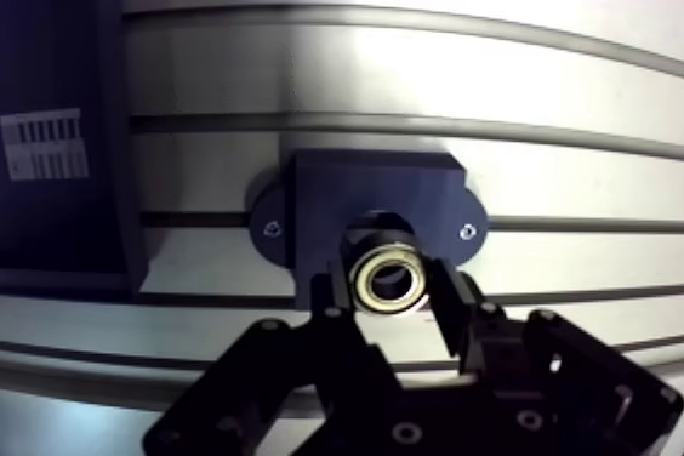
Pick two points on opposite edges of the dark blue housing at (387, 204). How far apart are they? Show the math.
Actual span ≈ 10.4 cm
Edges: (252, 243), (465, 182)
Apparent span = sqrt((465 - 252)^2 + (243 - 182)^2) = 222 px
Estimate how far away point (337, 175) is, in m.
0.195
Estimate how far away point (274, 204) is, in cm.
21.9
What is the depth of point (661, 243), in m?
0.239
